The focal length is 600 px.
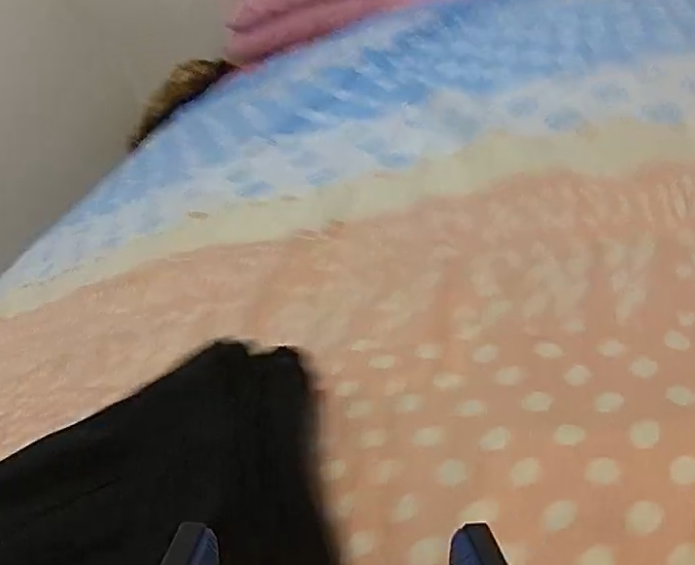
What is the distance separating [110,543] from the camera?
0.578 ft

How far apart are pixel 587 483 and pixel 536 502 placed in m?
0.016

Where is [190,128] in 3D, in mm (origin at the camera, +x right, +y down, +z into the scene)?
(-289, -294, 1072)

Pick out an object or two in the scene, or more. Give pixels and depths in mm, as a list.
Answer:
- pants (129, 491): 191 mm

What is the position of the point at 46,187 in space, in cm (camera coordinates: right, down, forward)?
(-100.5, -35.5, 183.0)

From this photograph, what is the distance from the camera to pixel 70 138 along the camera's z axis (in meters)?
1.941

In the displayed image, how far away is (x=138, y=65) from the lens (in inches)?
85.14

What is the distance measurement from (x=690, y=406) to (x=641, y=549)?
0.053m

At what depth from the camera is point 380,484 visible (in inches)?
7.36

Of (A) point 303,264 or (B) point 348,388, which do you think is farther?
(A) point 303,264

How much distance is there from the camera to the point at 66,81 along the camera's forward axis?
1.943 meters

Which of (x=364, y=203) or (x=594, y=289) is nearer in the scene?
(x=594, y=289)

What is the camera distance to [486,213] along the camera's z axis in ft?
1.081

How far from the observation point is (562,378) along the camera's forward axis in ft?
0.636

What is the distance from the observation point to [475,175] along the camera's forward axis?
1.238ft

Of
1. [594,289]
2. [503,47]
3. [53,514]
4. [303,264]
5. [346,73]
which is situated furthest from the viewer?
[346,73]

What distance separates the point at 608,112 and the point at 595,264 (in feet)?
0.643

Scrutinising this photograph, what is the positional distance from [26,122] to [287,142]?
1.574m
